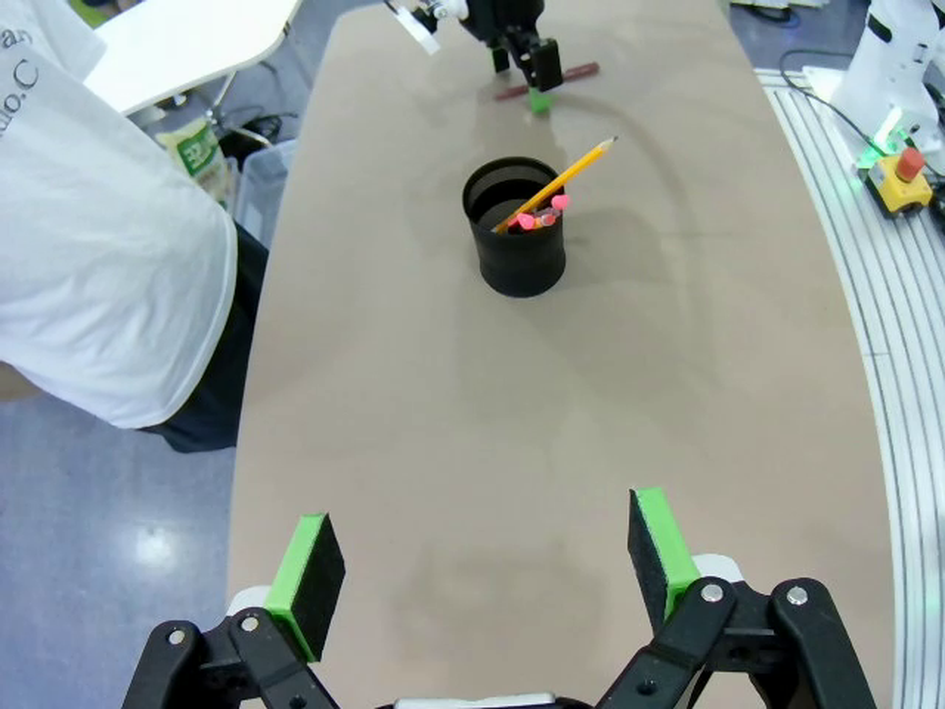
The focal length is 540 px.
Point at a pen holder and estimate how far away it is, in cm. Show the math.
Position in the image: (520, 265)
Endpoints: (505, 158), (523, 296)
Span in the image = sqrt((523 - 505)**2 + (296 - 158)**2) = 139 px
Physical span ~ 12.5 cm
Distance = focal length * physical span / span in the image = 540 * 12.5 / 139 = 48.6 cm
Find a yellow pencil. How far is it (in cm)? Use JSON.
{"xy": [539, 200], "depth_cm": 38.0}
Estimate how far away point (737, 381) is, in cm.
43.1
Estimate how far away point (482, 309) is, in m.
0.495
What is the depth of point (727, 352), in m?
0.442
